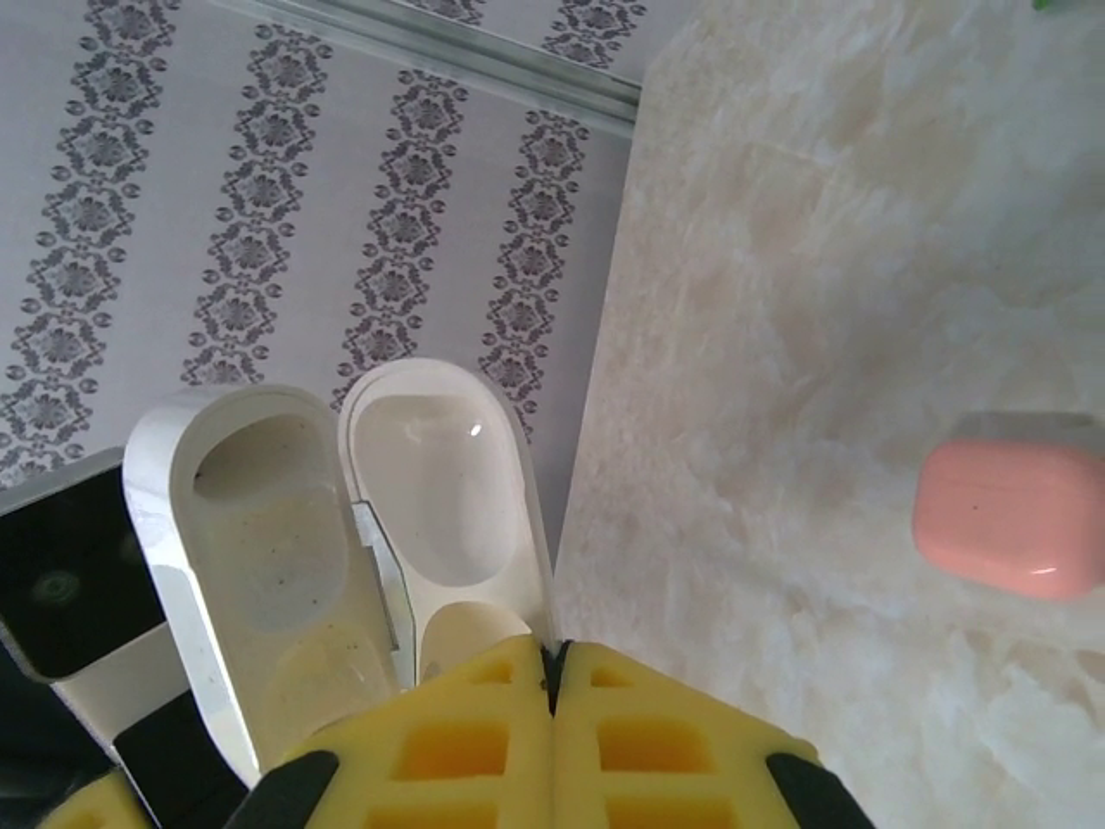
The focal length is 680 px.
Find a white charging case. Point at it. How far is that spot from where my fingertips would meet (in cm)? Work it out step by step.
Where the fingertips would meet: at (557, 678), depth ≈ 9.3 cm
White charging case: at (332, 570), depth ≈ 8.6 cm
Ahead = object depth - fingertip depth = 8.6 - 9.3 = -0.7 cm
Right of the fingertips ≈ -2.9 cm
Down from the fingertips ≈ -1.6 cm
Straight-line distance = √(ahead² + right² + down²) = √((-0.7)² + (-2.9)² + (-1.6)²) = 3.4 cm
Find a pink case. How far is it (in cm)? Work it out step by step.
Pixel: (1007, 513)
Edge pixels: (1009, 442), (1009, 589)
Apparent size = 589 - 442 = 147 px
True size ≈ 4.3 cm
Depth = focal length × true size / apparent size = 680 × 4.3 / 147 = 19.9 cm
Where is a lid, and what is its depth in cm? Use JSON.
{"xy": [263, 570], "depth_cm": 8.0}
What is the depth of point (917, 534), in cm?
22.6
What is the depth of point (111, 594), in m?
0.16
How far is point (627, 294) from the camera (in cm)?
60.7
